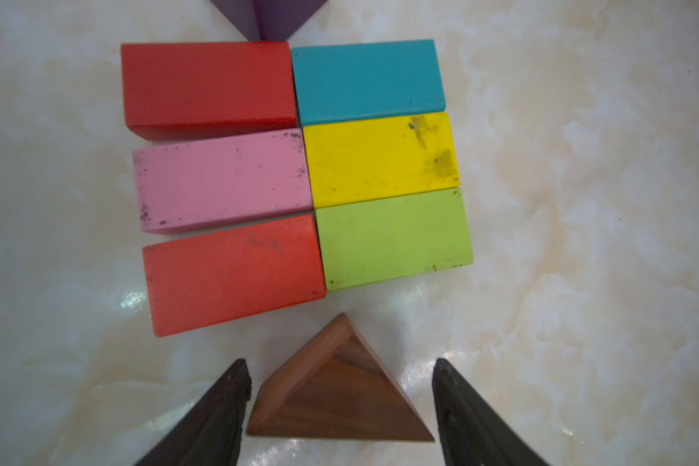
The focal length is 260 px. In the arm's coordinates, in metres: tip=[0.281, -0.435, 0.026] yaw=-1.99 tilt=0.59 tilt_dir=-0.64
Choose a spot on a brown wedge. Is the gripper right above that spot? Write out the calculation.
Brown wedge: at (336, 398)
Going straight down, the gripper lands at: (342, 374)
Error right in the image ≈ -0.004 m
Error up in the image ≈ -0.002 m
Image right, in the arm's axes = (cos(yaw), sin(yaw)) = (cos(-1.99), sin(-1.99)) = (-0.407, -0.913)
Image up, in the arm's axes = (-sin(yaw), cos(yaw)) = (0.913, -0.407)
Move = error right × image right + error up × image up = -0.004 × (-0.407, -0.913) + (-0.002) × (0.913, -0.407) = (0.000, 0.004) m
New position = tip + move = (0.281, -0.435) + (0.000, 0.004) = (0.281, -0.431) m
Length of the move = √(0.000² + 0.004²) = 0.004 m
Lined up (within 0.02 m)? 0.004 < 0.02, so yes
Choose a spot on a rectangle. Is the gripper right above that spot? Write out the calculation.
Rectangle: at (296, 177)
Going straight down, the gripper lands at: (342, 374)
Error right in the image ≈ -0.018 m
Error up in the image ≈ 0.067 m
Image right, in the arm's axes = (cos(yaw), sin(yaw)) = (cos(-1.99), sin(-1.99)) = (-0.407, -0.913)
Image up, in the arm's axes = (-sin(yaw), cos(yaw)) = (0.913, -0.407)
Move = error right × image right + error up × image up = -0.018 × (-0.407, -0.913) + 0.067 × (0.913, -0.407) = (0.068, -0.011) m
New position = tip + move = (0.281, -0.435) + (0.068, -0.011) = (0.349, -0.446) m
Length of the move = √(0.068² + (-0.011)²) = 0.069 m
Lined up (within 0.02 m)? 0.069 ≥ 0.02, so no
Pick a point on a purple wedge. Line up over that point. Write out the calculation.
Purple wedge: at (263, 15)
Going straight down, the gripper lands at: (342, 374)
Error right in the image ≈ -0.030 m
Error up in the image ≈ 0.121 m
Image right, in the arm's axes = (cos(yaw), sin(yaw)) = (cos(-1.99), sin(-1.99)) = (-0.407, -0.913)
Image up, in the arm's axes = (-sin(yaw), cos(yaw)) = (0.913, -0.407)
Move = error right × image right + error up × image up = -0.030 × (-0.407, -0.913) + 0.121 × (0.913, -0.407) = (0.123, -0.022) m
New position = tip + move = (0.281, -0.435) + (0.123, -0.022) = (0.404, -0.457) m
Length of the move = √(0.123² + (-0.022)²) = 0.125 m
Lined up to begin with (within 0.02 m)? 0.125 ≥ 0.02, so no
